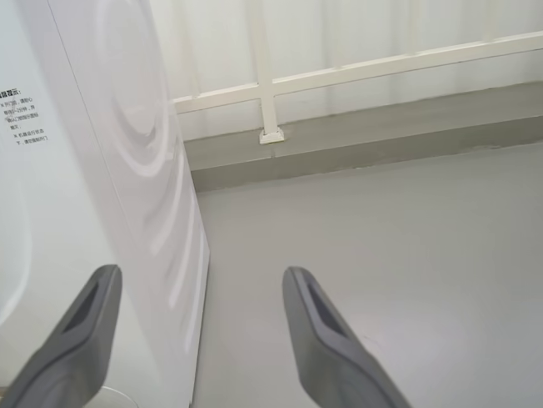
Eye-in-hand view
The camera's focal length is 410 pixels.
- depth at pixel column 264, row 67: 121.4 centimeters
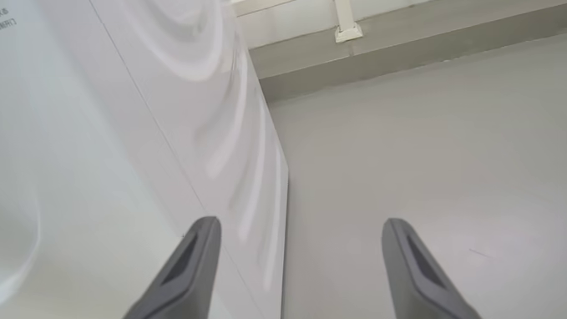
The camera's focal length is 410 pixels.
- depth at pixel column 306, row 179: 81.5 centimeters
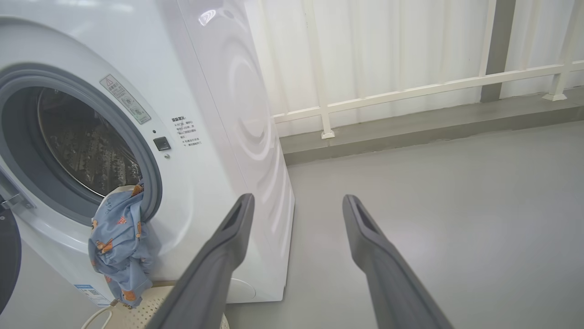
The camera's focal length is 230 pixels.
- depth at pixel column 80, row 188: 54.5 centimeters
